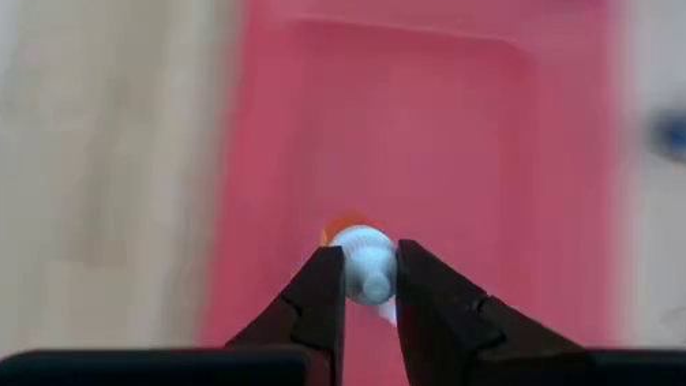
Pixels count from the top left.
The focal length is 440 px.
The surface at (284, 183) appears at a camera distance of 9.9 inches.
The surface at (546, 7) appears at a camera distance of 10.8 inches.
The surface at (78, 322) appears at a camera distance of 9.3 inches.
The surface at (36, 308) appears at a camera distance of 9.2 inches.
